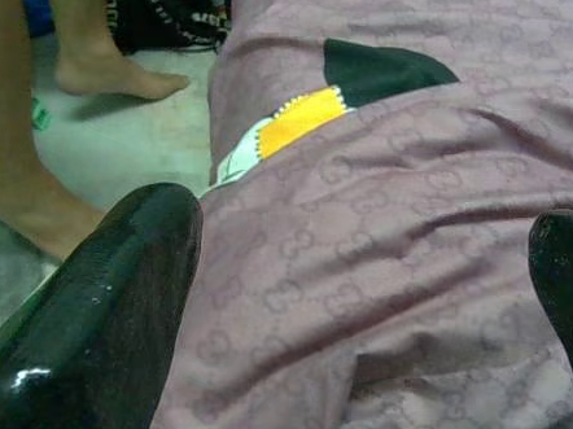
Which of the point at 4,230 or the point at 558,205 is the shorter distance from the camera?
The point at 558,205

Compute the depth of the point at 256,191 in camera coordinates. Roughly is fine.
Roughly 0.26 meters

Where along the depth axis is the point at 364,388, counting from the camera? Roughly is fine.
Roughly 0.21 meters

Find the depth of the point at 469,149. Roughly is fine.
Roughly 0.24 meters

From where this photo was taken, how far away is the point at 218,91? Roughly is fine.
Roughly 0.45 meters

How far do you reckon the point at 469,149 is from the point at 218,91? Roughly is fine.
Roughly 0.27 meters

Give me the depth of the point at 564,249. Roughly is fine.
Roughly 0.09 meters

